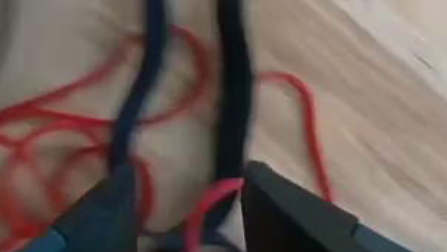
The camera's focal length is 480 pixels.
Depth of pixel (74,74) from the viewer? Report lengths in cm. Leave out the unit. 13.8
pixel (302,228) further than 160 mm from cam No.
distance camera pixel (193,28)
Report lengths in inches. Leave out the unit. 5.9
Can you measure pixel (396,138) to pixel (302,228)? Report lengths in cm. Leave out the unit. 12.2
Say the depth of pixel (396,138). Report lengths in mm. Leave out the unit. 187
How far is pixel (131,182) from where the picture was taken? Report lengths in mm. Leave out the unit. 91
